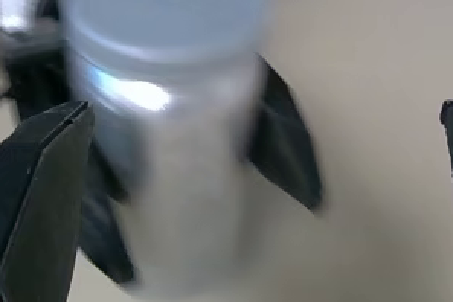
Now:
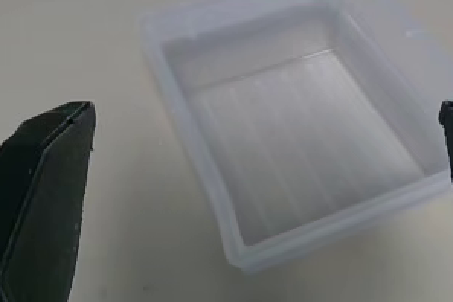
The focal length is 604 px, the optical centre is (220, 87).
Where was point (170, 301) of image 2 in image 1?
out of view
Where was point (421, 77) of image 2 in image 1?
out of view
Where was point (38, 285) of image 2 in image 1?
on the gripper
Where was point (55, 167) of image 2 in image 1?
on the gripper
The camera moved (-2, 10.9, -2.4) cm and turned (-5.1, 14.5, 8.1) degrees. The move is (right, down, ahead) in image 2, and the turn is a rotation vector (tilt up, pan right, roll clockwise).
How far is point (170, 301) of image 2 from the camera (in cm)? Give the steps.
Same point in image 1: out of view, so can't triangulate
Depth by eye ≈ 20.6 cm
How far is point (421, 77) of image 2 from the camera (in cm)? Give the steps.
Same point in image 1: out of view, so can't triangulate
Depth by eye ≈ 26.5 cm
